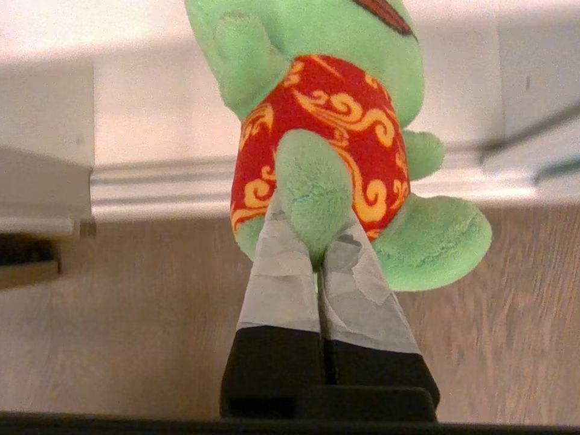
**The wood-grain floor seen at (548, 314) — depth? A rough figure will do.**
0.74 m

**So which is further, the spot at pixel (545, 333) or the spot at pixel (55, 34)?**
the spot at pixel (545, 333)

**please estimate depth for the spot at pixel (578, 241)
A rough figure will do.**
0.74 m

